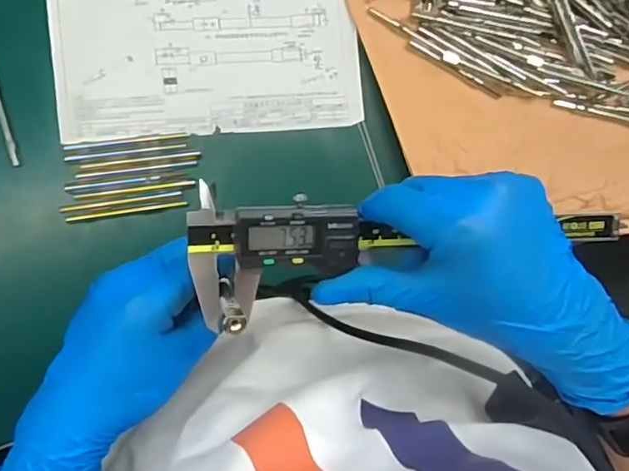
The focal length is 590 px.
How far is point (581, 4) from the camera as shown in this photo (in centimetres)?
61.3

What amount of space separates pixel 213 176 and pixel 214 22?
0.151 m

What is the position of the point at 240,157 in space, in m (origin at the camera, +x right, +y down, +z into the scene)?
(-0.074, -0.078, 0.592)

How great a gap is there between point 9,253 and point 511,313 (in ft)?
1.583

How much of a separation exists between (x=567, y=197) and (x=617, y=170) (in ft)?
0.221

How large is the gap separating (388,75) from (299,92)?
0.091 meters

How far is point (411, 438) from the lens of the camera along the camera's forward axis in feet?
0.952

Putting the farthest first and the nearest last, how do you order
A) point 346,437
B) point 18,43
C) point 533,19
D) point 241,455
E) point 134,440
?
point 533,19, point 18,43, point 134,440, point 346,437, point 241,455

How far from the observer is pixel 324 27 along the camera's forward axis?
59.5 cm

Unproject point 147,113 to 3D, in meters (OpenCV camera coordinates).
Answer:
(-0.162, -0.118, 0.576)

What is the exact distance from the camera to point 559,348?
0.272m

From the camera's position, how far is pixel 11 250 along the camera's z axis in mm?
563

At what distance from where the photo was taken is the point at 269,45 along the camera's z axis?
1.938 ft

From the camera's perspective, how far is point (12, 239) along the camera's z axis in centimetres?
56.2

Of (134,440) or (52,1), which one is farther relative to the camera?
(52,1)

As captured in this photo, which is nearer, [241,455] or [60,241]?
[241,455]

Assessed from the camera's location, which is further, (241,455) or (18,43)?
(18,43)

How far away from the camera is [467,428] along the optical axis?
28.3 cm

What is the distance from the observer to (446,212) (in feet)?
0.851

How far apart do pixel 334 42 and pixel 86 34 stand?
0.786 ft

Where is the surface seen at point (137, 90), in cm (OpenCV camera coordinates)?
(-17.1, -14.0, 57.5)

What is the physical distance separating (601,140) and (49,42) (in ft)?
1.851

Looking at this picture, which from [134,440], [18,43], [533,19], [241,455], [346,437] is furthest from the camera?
[533,19]
